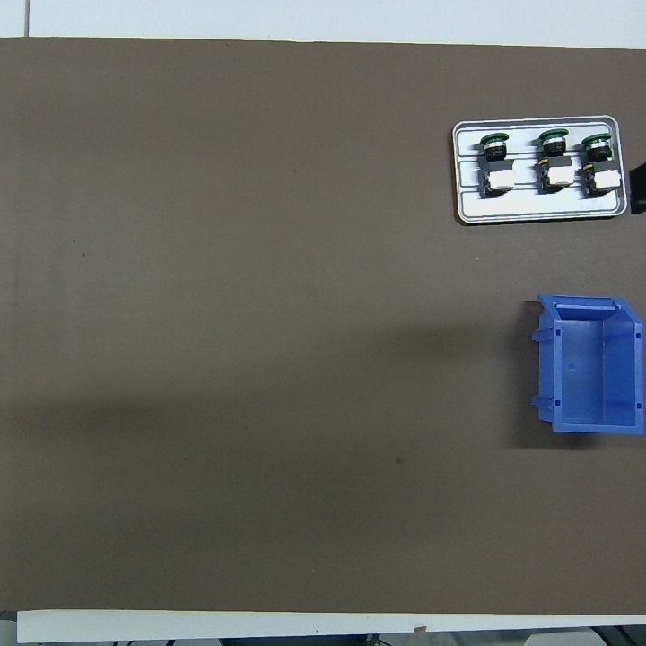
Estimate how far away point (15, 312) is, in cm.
84.6
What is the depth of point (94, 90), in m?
0.882
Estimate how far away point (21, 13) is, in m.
0.886
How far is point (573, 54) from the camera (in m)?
0.885
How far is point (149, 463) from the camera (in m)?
0.838
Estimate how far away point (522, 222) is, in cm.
86.2
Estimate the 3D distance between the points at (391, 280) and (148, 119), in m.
0.415
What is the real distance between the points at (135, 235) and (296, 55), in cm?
34.8
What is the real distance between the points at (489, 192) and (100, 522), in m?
0.700
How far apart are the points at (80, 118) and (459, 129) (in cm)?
54.2
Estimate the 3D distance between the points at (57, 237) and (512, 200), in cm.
64.2
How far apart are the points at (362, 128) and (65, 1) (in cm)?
46.9
